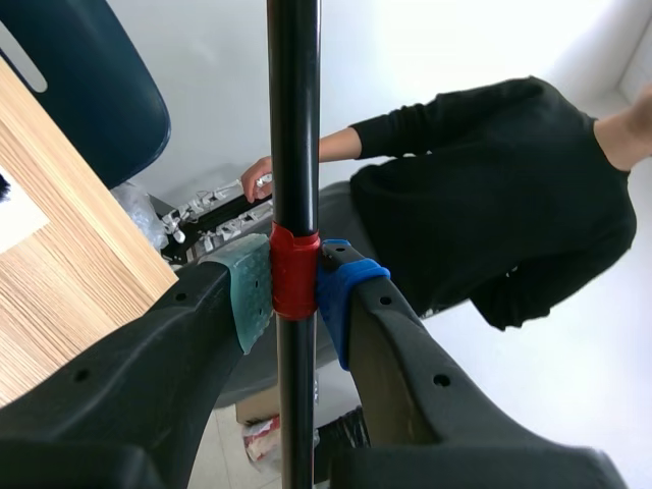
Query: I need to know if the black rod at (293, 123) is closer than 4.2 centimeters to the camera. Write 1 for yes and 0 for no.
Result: 0
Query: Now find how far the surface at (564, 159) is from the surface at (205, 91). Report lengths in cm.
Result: Approx. 125 centimeters
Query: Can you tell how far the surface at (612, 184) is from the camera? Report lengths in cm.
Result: Approx. 74 centimeters
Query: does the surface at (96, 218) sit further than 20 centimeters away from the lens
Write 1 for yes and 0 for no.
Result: 1
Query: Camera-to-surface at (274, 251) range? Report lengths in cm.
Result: Approx. 12 centimeters
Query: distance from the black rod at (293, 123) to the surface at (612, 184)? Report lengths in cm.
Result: Approx. 84 centimeters
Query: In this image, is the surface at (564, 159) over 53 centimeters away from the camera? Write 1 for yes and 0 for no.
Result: 1
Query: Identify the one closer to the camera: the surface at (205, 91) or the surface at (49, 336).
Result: The surface at (49, 336)
